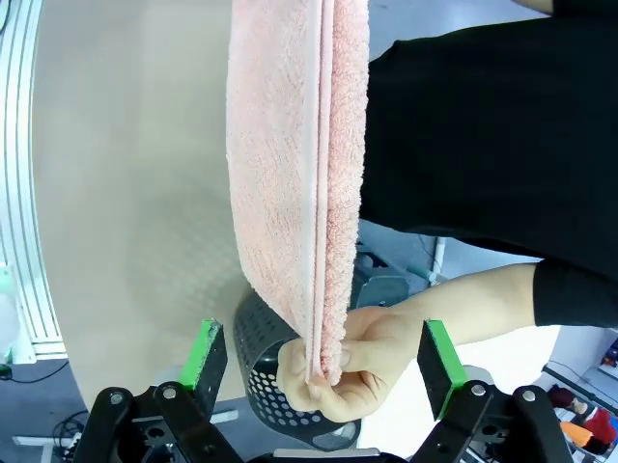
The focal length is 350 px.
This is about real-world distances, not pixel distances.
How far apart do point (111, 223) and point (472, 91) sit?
1.986 ft

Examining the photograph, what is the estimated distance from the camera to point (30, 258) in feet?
1.876

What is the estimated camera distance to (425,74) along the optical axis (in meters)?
0.532

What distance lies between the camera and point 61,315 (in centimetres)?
50.4

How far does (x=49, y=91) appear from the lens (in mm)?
414

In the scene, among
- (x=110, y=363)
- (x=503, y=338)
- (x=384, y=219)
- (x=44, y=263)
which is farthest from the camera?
(x=503, y=338)

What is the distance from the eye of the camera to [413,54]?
566 mm

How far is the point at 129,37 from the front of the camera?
1.472ft

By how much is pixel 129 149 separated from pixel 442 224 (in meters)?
0.537

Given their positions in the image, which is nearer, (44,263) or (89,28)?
(89,28)

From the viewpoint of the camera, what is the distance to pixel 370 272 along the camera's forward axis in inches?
56.20

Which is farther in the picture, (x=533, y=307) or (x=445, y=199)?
(x=445, y=199)

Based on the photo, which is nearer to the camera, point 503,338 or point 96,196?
point 96,196

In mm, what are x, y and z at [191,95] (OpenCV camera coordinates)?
(-194, -233, 521)

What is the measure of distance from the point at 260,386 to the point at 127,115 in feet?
1.728

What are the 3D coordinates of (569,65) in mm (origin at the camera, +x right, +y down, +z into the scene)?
(334, -223, 322)

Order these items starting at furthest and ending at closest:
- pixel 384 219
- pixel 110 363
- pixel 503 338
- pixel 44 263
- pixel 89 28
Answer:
pixel 503 338 → pixel 384 219 → pixel 110 363 → pixel 44 263 → pixel 89 28

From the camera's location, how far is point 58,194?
0.463m

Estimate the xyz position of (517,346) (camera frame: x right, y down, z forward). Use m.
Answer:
(0.839, 0.443, 1.203)

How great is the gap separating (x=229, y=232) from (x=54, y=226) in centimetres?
31.1

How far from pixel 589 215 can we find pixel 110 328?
2.532 ft

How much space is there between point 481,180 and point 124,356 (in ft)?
2.252

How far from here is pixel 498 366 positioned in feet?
3.844
